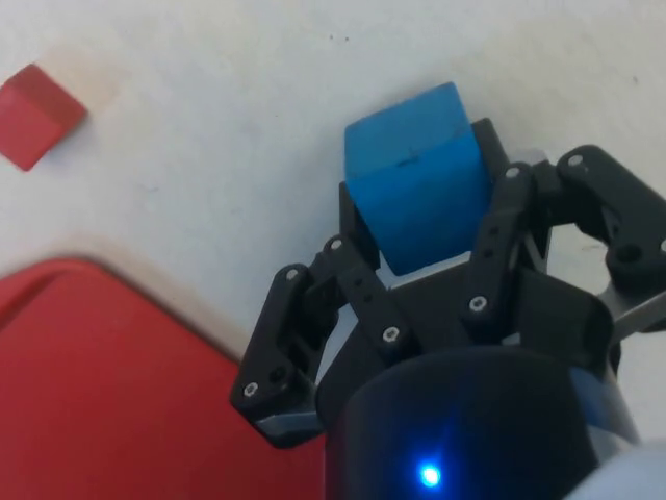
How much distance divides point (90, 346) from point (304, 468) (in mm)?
162

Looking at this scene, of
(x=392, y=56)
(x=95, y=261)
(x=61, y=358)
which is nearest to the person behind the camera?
(x=392, y=56)

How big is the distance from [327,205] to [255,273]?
5.6 cm

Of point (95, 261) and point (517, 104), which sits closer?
point (517, 104)

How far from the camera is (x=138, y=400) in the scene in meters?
0.383

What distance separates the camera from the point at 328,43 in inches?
10.60

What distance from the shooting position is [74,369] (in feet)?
1.205

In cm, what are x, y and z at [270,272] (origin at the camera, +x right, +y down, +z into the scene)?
(-3.5, 0.6, 33.6)

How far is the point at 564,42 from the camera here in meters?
0.272

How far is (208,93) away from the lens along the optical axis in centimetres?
28.0

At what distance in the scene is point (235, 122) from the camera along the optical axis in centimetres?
28.8

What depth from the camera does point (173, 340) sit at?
1.174 feet

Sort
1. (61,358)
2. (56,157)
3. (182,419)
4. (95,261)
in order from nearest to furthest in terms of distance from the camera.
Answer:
(56,157)
(95,261)
(61,358)
(182,419)

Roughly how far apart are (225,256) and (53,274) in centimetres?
8.5

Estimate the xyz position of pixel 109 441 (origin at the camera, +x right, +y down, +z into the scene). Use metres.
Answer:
(-0.142, 0.114, 0.403)

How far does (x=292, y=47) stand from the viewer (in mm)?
270

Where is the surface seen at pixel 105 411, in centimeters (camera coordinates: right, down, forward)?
(-14.0, 9.2, 38.8)

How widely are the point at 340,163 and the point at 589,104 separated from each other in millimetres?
115

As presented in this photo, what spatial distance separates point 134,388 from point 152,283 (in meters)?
0.078

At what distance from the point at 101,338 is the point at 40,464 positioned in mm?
122

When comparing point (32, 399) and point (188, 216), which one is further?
point (32, 399)

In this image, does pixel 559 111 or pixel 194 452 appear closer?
pixel 559 111

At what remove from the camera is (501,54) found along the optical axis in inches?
10.80
